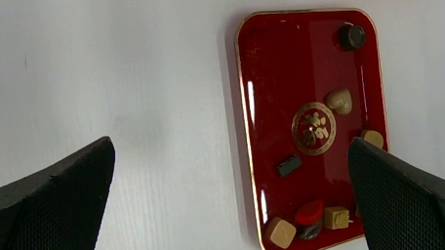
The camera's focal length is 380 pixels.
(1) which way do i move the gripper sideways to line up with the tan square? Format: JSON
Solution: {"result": "right"}
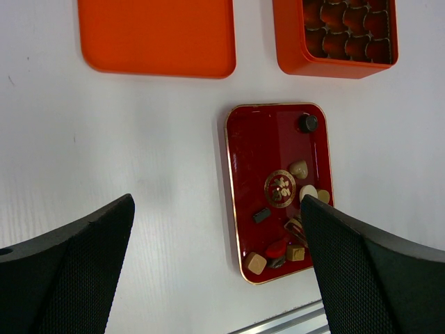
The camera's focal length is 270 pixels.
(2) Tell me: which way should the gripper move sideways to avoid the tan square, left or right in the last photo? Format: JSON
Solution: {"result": "left"}
